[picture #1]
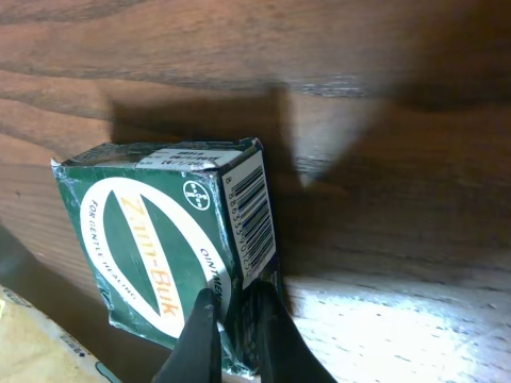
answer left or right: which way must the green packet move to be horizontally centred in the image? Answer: right
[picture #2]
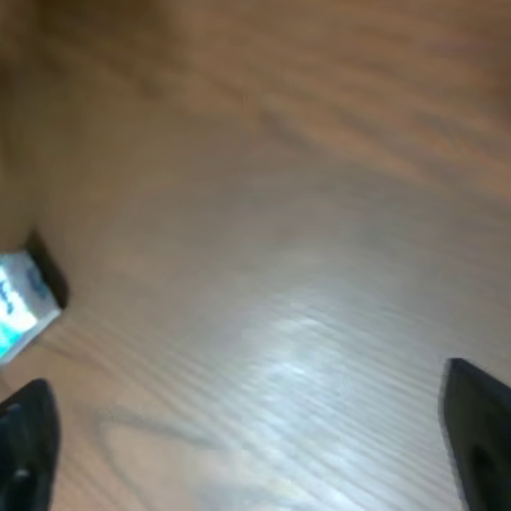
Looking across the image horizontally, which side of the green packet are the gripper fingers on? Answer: right
